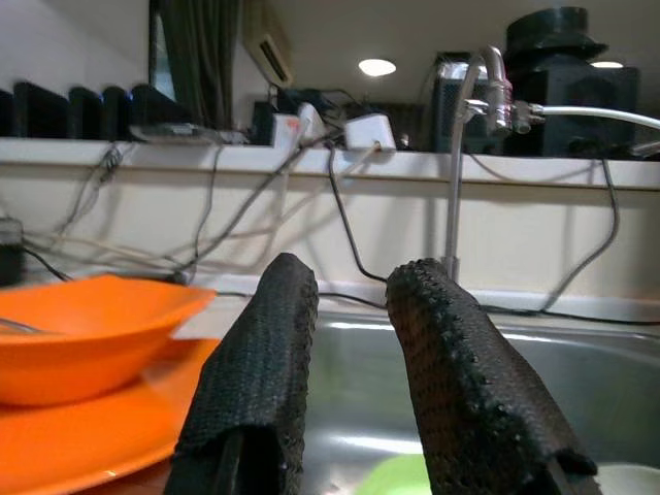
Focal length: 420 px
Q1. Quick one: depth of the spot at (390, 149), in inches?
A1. ~23.6 inches

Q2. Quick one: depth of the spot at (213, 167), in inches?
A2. ~25.4 inches

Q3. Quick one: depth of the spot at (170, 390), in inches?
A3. ~11.3 inches

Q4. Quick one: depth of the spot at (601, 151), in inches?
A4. ~25.0 inches

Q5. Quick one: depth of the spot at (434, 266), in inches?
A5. ~3.7 inches

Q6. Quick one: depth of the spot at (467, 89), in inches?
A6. ~20.6 inches

